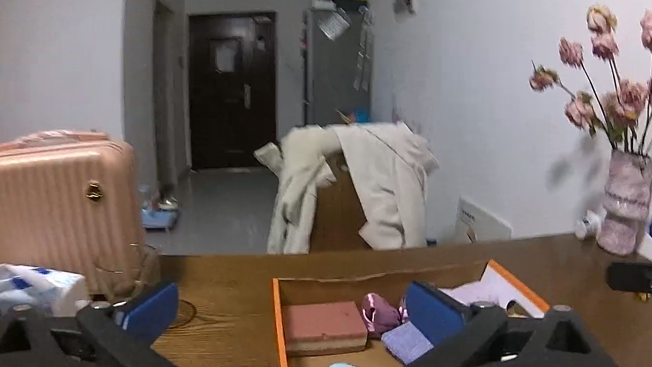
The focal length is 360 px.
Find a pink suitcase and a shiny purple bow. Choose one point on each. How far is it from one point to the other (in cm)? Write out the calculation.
Pink suitcase: pixel (52, 210), depth ≈ 44.1 cm
Shiny purple bow: pixel (375, 315), depth ≈ 41.7 cm
Difference across the image ≈ 46.4 cm
Depth difference = 44.1 − 41.7 = 2.4 cm
Total distance = √(difference across the image² + depth difference²) = √(46.4² + 2.4²) = 46.5 cm
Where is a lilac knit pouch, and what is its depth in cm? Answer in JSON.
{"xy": [406, 344], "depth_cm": 38.1}
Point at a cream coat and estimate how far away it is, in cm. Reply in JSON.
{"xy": [388, 182], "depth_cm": 118.0}
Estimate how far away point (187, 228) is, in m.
2.825
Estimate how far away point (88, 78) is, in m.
2.332
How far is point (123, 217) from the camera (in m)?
0.491
